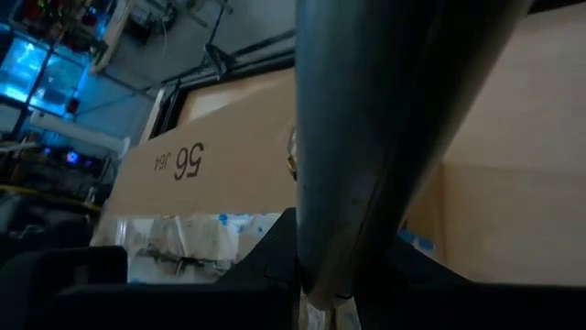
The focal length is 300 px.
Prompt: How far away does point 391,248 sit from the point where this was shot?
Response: 72mm.

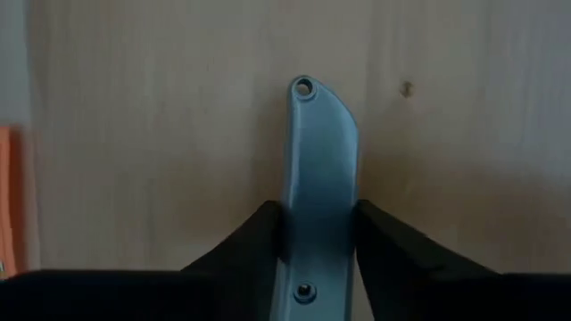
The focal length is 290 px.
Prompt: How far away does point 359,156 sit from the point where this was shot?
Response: 114mm.

